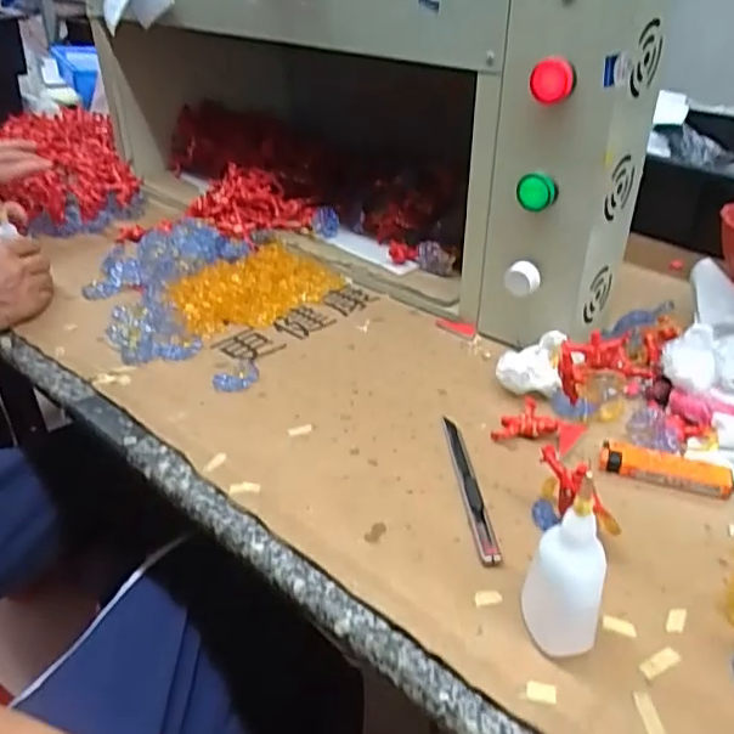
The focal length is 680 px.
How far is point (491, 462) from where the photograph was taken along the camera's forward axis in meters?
0.460

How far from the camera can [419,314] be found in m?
0.657

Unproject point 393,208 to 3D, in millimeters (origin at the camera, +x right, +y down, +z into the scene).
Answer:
(28, -167, 712)

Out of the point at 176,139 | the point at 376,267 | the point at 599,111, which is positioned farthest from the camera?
the point at 176,139

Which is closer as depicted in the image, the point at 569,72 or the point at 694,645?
the point at 694,645

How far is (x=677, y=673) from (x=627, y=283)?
1.531 ft

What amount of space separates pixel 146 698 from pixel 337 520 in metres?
0.229

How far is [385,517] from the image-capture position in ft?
1.367

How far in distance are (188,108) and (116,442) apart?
681 millimetres

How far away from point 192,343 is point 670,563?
1.335 feet

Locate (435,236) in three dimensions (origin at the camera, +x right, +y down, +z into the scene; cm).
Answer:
(7.1, -13.4, 69.5)

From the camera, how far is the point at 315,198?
81.2 cm

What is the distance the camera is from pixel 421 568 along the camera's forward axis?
0.386m

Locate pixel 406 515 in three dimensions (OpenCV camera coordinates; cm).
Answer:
(2.4, 9.2, 41.7)

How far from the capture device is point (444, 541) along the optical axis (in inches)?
15.76

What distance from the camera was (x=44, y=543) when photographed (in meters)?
0.657

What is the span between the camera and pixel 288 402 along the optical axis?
0.521 m

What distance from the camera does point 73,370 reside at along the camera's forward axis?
1.892 feet

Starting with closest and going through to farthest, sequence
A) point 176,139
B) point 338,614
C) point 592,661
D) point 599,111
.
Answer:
1. point 592,661
2. point 338,614
3. point 599,111
4. point 176,139

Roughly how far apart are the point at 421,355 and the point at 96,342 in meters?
0.295

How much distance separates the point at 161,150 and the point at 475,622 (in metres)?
0.898

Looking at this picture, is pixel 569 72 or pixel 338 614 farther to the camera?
pixel 569 72
